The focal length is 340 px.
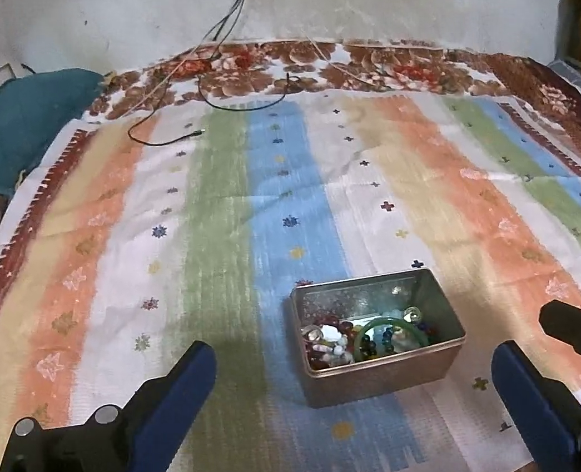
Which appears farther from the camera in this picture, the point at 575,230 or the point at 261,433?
the point at 575,230

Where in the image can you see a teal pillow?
[3,129]

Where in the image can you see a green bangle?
(388,329)

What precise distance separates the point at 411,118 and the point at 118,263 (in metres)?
0.673

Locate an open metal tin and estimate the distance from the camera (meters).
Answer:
(440,362), 0.265 meters

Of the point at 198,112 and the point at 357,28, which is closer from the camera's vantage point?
the point at 198,112

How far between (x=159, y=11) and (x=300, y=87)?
55.6 cm

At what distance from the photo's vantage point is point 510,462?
7.89 inches

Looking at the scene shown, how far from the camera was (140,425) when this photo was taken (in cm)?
7.2

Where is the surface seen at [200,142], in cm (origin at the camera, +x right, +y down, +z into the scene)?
(-18.4, -18.7, 65.4)

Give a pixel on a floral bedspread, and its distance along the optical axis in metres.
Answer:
(403,62), 0.927 metres

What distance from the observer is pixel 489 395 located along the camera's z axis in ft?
0.847

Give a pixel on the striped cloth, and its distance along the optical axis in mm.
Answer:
(237, 218), 483 mm

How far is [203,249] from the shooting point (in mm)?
436

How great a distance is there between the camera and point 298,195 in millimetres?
514

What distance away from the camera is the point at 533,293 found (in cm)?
35.3

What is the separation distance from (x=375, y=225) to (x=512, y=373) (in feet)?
1.251

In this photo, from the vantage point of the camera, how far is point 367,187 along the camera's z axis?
0.521 m

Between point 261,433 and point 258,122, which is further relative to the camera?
point 258,122

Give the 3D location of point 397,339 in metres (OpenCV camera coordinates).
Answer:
(0.107, 0.107, 0.327)

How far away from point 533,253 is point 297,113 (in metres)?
0.563

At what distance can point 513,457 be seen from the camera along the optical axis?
0.202 meters
